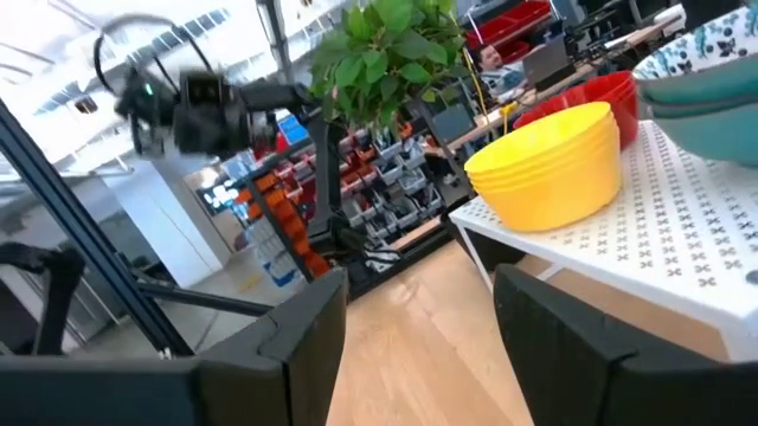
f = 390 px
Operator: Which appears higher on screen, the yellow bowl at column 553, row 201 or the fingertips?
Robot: the yellow bowl at column 553, row 201
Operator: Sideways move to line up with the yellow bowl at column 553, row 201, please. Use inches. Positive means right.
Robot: +4.4
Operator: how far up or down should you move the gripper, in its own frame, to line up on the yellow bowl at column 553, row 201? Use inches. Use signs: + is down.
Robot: +1.2
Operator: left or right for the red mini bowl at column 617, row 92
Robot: right
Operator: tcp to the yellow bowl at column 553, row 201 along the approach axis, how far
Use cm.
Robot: 16.6
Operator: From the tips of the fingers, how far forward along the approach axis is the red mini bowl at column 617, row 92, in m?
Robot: 0.268
